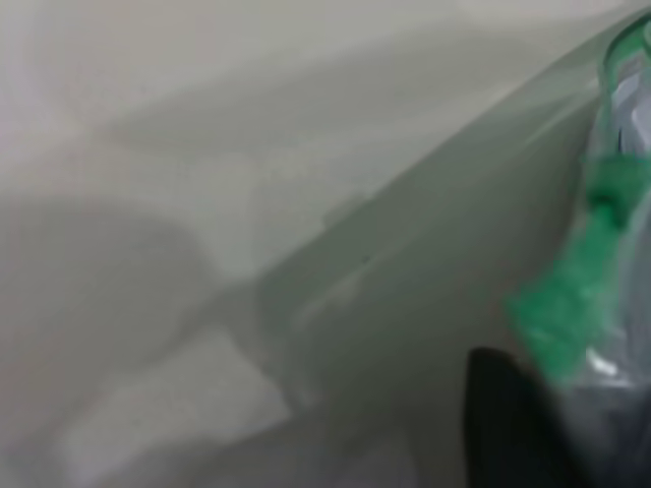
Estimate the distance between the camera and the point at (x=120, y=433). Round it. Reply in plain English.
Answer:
Close to 11 centimetres.
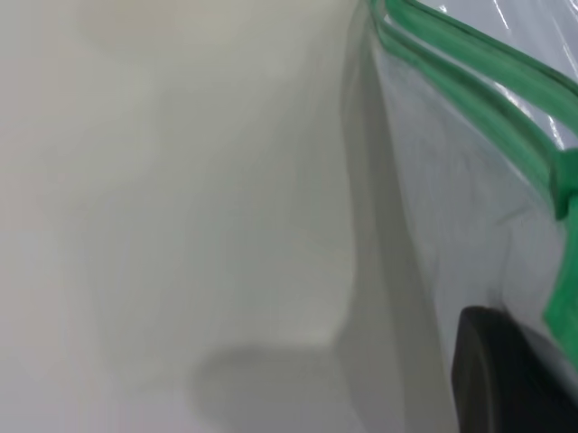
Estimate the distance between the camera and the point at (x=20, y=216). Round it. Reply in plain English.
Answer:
Close to 24 centimetres.
